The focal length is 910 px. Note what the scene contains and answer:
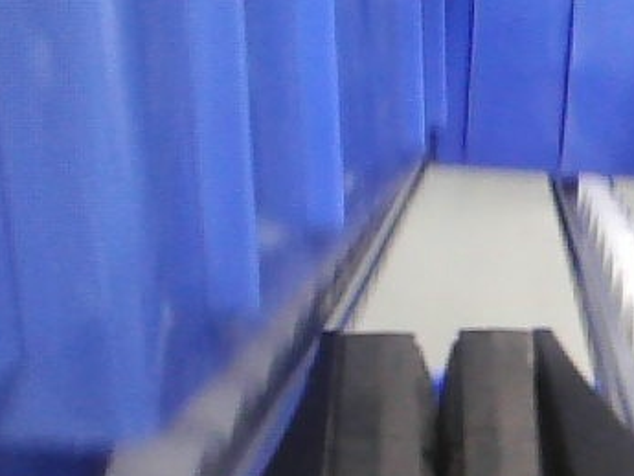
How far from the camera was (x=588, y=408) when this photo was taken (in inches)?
3.56

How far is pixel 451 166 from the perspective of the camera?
2.121ft

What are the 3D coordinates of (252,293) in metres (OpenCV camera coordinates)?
(-0.016, 0.014, 0.239)

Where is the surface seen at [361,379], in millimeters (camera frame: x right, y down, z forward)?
(5, 15, 99)

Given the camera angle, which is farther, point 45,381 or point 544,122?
point 544,122

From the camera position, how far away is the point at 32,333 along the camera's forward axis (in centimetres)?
21.9

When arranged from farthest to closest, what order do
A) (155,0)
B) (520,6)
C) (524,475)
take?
(520,6) → (155,0) → (524,475)

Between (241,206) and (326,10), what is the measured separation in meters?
0.078

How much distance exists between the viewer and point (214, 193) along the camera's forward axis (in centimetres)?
23.3

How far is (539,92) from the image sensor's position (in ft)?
2.027

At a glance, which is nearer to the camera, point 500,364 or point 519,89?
point 500,364

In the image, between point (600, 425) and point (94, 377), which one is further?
point (94, 377)

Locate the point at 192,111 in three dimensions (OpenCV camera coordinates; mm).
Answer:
(-30, -31, 223)

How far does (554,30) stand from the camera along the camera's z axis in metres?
0.601

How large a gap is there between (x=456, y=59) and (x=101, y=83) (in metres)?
0.459

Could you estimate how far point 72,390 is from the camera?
0.220 metres

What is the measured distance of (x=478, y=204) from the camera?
1.861ft

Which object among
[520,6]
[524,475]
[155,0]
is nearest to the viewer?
[524,475]

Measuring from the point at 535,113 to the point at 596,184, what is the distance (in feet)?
0.229

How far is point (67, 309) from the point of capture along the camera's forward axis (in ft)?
0.703

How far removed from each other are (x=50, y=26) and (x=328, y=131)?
115 millimetres

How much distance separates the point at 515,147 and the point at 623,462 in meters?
0.571
